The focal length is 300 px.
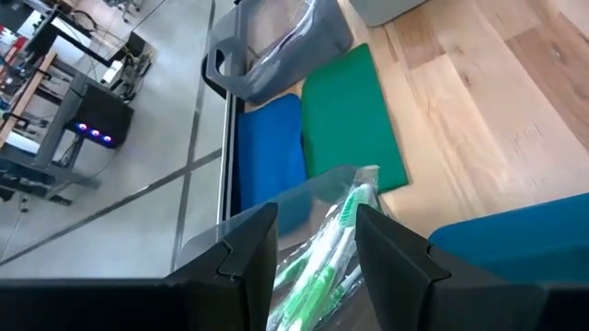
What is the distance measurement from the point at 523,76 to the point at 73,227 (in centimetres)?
369.4

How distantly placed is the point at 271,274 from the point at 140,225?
8.104 feet

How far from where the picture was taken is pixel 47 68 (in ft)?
9.918

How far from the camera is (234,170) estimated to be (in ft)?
1.310

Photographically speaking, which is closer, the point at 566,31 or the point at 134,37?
the point at 566,31

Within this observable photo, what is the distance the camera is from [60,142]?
3099 mm

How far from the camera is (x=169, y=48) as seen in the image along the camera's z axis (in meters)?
3.613

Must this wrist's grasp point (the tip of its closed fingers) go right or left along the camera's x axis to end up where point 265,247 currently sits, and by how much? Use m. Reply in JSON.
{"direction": "left", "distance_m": 0.018}

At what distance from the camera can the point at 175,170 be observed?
2260 mm

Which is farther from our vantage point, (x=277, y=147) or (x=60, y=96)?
(x=60, y=96)

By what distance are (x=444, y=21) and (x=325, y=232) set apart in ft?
0.885

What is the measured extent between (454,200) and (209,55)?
0.385m

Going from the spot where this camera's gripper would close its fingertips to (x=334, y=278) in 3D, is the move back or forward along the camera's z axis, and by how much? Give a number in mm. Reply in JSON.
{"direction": "forward", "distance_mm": 103}

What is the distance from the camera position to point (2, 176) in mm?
2962

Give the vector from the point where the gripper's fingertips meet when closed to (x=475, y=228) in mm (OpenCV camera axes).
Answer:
(90, 15, 56)

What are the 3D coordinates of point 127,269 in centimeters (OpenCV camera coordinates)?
(-118.5, 71.3, 206.9)

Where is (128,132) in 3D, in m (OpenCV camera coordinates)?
(-1.820, -0.383, 3.203)

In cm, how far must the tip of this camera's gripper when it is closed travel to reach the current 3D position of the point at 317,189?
12.3

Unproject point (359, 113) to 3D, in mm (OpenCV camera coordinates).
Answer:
(70, -61, 332)

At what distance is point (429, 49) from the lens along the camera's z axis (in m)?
0.318

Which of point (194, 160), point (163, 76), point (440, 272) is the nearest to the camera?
point (440, 272)

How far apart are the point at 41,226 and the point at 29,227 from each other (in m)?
0.373

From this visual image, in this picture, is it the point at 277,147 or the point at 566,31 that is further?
the point at 277,147

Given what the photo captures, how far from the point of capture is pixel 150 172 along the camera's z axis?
250.2 centimetres

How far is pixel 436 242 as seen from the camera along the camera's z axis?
0.174 m

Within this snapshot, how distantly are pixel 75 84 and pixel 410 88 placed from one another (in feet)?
12.222

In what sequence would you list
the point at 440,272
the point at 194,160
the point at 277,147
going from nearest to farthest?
the point at 440,272 → the point at 277,147 → the point at 194,160
